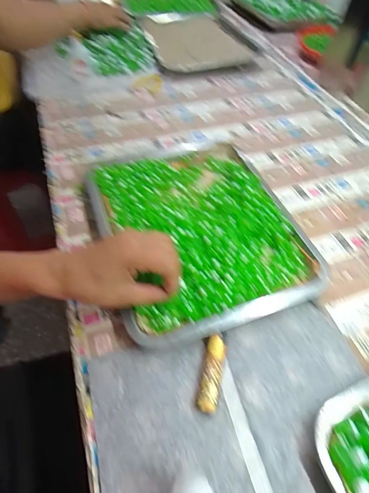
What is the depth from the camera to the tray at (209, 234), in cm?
42.4
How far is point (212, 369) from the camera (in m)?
0.296
